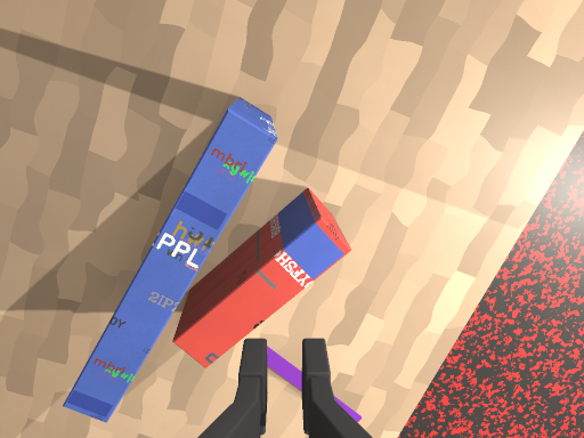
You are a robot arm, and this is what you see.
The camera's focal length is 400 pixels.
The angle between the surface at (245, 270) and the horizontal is 90 deg.
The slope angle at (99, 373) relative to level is 0 deg.
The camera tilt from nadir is 20 deg.
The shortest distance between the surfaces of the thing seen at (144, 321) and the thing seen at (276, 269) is 1.2 centimetres.
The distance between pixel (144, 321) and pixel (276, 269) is 7.1 centimetres.
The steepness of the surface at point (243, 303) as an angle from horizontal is 0 deg.
